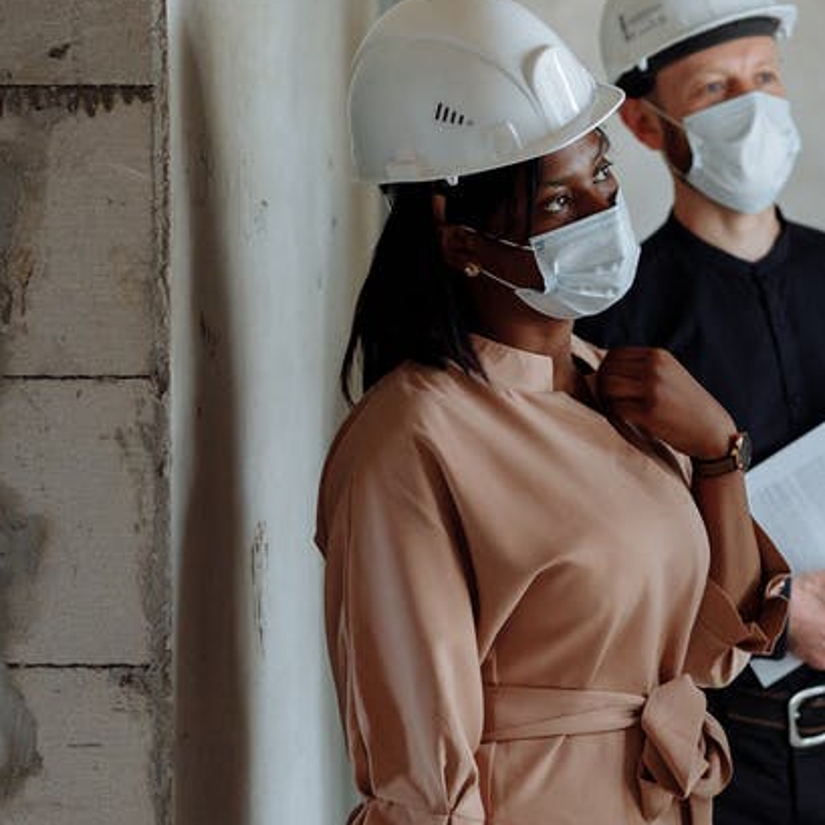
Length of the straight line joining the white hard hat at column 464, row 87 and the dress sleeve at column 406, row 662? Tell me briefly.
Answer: About 0.61 m apart.
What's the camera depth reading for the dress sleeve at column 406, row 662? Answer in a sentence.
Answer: I'd say 3.17 m.
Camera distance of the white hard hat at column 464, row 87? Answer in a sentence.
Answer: It's roughly 3.39 m from the lens.
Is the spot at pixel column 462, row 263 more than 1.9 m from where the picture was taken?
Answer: Yes
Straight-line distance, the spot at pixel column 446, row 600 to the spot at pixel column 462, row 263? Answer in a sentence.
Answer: They're about 0.41 m apart.
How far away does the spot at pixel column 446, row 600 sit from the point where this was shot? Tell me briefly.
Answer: Approximately 3.19 m.
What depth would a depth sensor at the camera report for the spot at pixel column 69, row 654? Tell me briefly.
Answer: 3.33 m or so.
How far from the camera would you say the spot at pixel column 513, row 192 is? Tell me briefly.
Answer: Close to 3.41 m.
